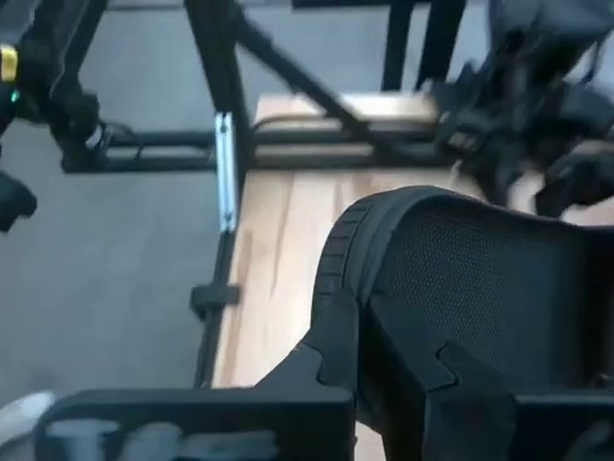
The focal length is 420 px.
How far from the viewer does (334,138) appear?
641 millimetres

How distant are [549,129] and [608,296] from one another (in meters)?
0.28

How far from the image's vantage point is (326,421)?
1.40 inches

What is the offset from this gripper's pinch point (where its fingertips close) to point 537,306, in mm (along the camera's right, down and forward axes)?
(75, 11, 48)

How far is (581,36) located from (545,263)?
1.018 ft

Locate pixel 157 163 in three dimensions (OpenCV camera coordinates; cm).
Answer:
(-22.6, -10.2, 63.8)

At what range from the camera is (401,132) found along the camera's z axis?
64.4 centimetres

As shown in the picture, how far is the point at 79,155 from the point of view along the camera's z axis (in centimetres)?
63.0

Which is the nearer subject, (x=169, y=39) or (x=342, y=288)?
(x=342, y=288)

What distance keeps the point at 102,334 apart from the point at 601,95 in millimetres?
1446

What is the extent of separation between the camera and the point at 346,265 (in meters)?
0.11

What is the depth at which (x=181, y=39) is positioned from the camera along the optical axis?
7.525 feet

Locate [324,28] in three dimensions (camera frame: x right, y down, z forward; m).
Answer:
(0.093, -1.060, 2.176)

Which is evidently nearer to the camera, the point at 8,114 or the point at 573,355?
the point at 573,355

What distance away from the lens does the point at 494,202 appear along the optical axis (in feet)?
1.31

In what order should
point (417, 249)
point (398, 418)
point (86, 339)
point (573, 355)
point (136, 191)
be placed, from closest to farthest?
point (398, 418) → point (417, 249) → point (573, 355) → point (86, 339) → point (136, 191)

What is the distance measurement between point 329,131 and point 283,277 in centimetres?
25.7

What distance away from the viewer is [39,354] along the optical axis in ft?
4.39

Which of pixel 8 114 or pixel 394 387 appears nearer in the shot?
pixel 394 387

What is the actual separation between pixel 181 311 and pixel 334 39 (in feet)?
5.07

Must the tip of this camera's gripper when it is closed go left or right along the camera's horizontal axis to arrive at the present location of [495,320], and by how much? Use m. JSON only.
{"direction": "right", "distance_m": 0.054}

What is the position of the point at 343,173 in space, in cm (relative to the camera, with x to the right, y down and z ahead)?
(5.6, -8.6, 62.5)

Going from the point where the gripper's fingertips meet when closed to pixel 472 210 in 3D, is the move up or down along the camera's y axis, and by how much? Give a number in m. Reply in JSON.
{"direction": "up", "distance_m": 0.026}

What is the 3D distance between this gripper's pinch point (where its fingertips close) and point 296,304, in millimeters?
401

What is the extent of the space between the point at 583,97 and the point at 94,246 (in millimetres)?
1627

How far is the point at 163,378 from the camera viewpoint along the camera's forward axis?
1.27m

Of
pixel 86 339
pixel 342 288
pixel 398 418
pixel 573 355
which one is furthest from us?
pixel 86 339
